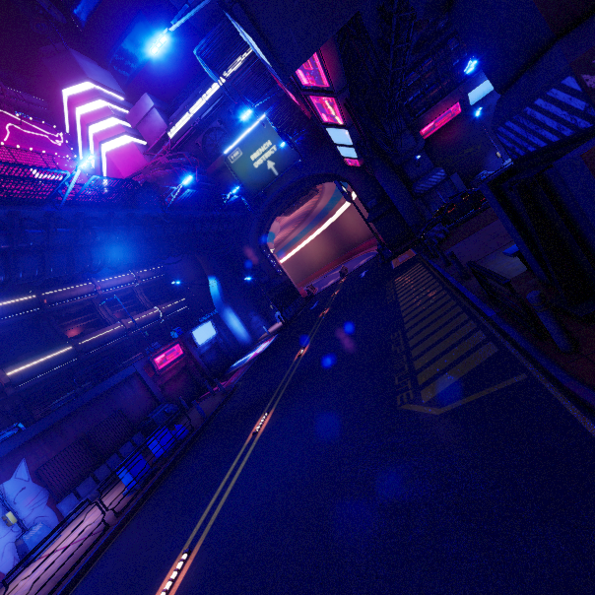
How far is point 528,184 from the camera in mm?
5172

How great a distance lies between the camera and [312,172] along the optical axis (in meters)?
32.8

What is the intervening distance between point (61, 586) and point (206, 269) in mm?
27176

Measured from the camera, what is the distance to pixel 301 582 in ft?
14.9

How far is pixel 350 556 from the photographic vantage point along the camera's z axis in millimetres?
4442

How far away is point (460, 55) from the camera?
26328 mm

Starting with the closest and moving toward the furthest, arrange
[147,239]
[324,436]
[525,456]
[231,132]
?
[525,456] < [324,436] < [147,239] < [231,132]

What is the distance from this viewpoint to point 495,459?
440 centimetres

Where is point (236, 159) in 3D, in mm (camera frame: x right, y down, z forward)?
(-6487, -14805, 33251)

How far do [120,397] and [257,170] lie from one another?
24.8 m

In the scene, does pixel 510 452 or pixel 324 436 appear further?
pixel 324 436

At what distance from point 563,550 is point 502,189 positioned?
618 centimetres

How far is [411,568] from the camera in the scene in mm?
3807

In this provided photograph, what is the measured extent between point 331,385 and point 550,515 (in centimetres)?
705

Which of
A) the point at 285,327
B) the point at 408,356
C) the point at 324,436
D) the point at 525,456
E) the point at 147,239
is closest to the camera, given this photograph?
the point at 525,456

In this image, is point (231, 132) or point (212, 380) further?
point (231, 132)

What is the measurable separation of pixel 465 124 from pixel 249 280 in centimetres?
2577

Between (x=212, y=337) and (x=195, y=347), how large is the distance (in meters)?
2.31

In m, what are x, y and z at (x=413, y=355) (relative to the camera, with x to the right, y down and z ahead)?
(3.14, 1.56, 8.67)

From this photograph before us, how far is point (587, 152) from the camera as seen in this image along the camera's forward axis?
12.1ft

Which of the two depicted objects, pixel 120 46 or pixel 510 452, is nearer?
pixel 510 452

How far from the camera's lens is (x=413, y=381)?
7461 mm

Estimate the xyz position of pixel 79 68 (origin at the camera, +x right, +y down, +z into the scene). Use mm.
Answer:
(-25713, -26999, 36107)
